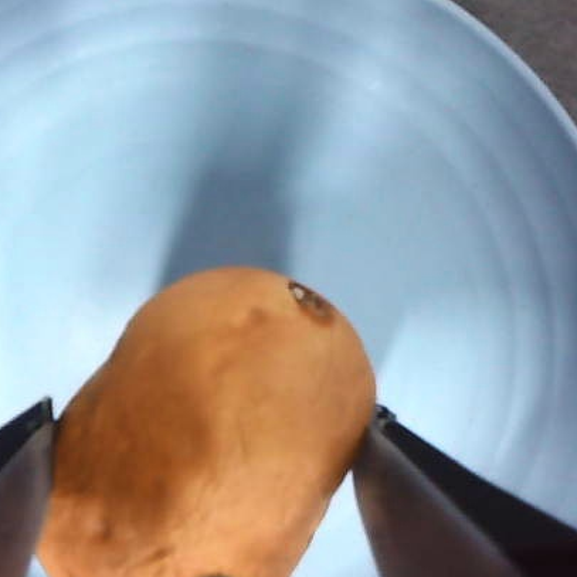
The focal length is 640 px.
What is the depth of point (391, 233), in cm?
15.9
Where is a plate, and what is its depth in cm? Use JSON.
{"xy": [82, 131], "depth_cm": 15.7}
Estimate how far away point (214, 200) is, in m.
0.161
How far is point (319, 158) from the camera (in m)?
0.156
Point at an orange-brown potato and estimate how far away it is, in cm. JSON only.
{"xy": [209, 443], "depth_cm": 10.0}
